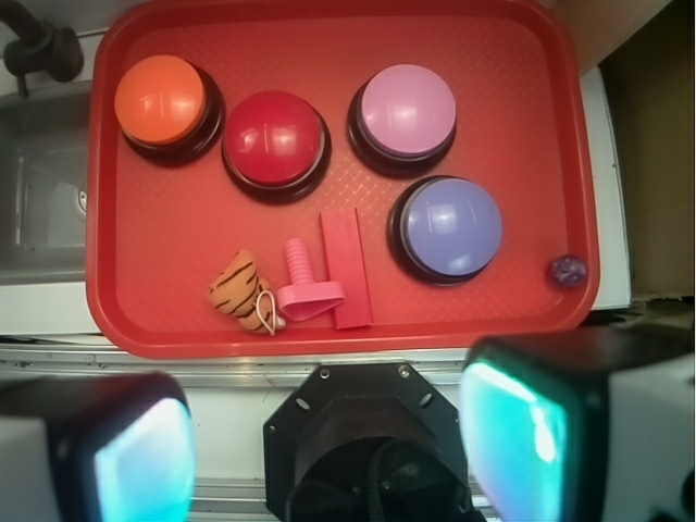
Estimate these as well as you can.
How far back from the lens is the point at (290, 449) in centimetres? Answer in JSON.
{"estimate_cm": 24.9}
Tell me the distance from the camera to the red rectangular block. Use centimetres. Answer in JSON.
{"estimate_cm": 27.1}
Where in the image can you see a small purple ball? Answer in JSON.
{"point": [564, 271]}
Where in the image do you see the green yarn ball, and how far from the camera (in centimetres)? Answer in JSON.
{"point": null, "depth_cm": null}
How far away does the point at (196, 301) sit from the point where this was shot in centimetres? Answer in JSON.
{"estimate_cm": 27.5}
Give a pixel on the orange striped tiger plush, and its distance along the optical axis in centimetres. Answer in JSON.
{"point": [240, 290], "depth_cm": 24.2}
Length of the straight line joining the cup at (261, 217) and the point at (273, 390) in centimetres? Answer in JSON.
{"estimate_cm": null}
